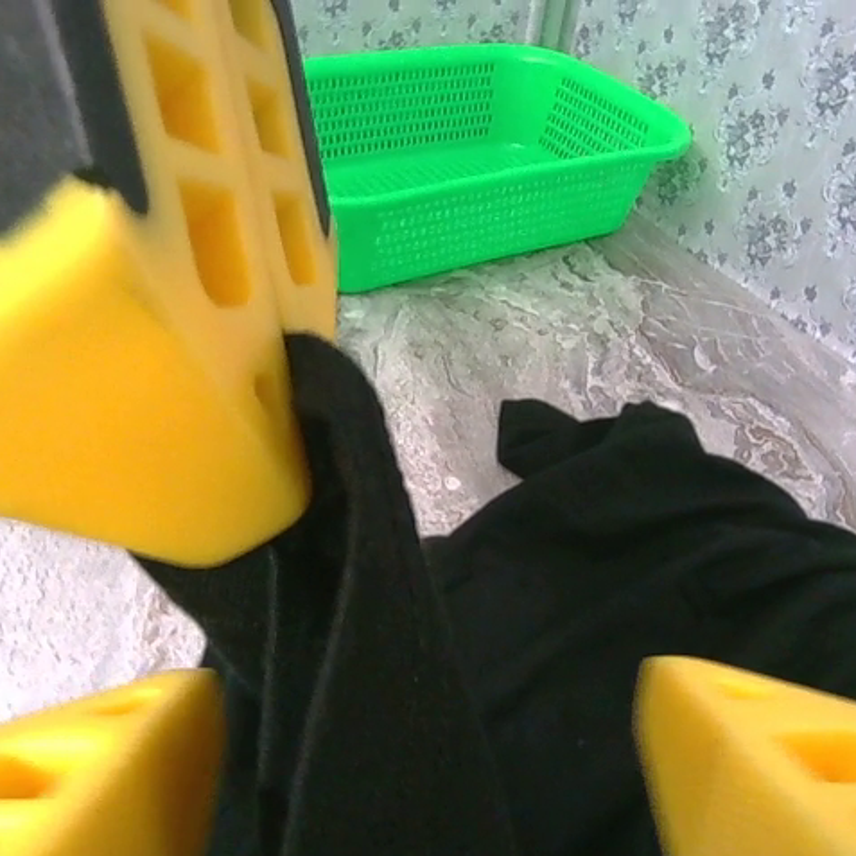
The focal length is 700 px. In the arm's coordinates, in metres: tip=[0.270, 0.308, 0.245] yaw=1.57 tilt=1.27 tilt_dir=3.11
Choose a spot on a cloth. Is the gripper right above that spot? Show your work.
Cloth: pixel (397, 734)
Where the gripper would land: (430, 696)
Gap right in the picture ≈ -0.005 m
Gap up in the picture ≈ -0.013 m
Picture right, in the arm's axes = (cos(yaw), sin(yaw)) = (cos(1.57), sin(1.57)) = (0.001, 1.000)
Picture up, in the arm's axes = (-sin(yaw), cos(yaw)) = (-1.000, 0.001)
Move = gap right × picture right + gap up × picture up = -0.005 × (0.001, 1.000) + (-0.013) × (-1.000, 0.001) = (0.013, -0.005) m
New position = tip + move = (0.270, 0.308) + (0.013, -0.005) = (0.283, 0.303) m
Distance to move = √(0.013² + (-0.005)²) = 0.014 m
Lined up (within 0.02 m)? 0.014 < 0.02, so yes
